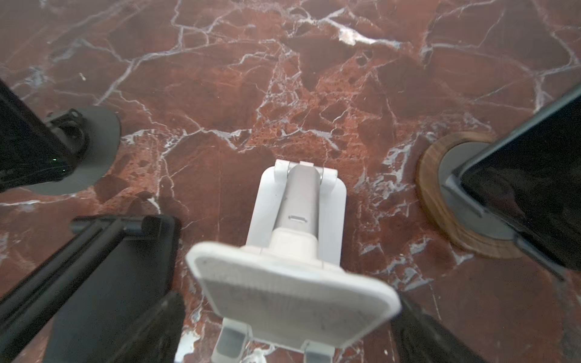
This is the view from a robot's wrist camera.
How far vertically does the empty white stand near (295,220) sit from the gripper's forward line, in the gripper's own frame, in cm? Leave out the unit. Positive means down.
Answer:
-3.0
How much should the hand move in the plane at right angles to the fingers to point right at the wood-rimmed stand near (440,201), in cm? Leave out the unit. Count right and down as positive.
Answer:
(+11.8, -0.8)
What's the camera depth reading for the wood-rimmed stand near (440,201), in cm? Leave out the unit.
Answer:
15.0
lateral delta fingertips to the empty white stand near (295,220)
Measure in cm. Leave out the unit. Positive means right.
Answer:
+0.7
Distance of the empty white stand near (295,220) from the lens, in cm? Leave out the unit.
Answer:
9.5
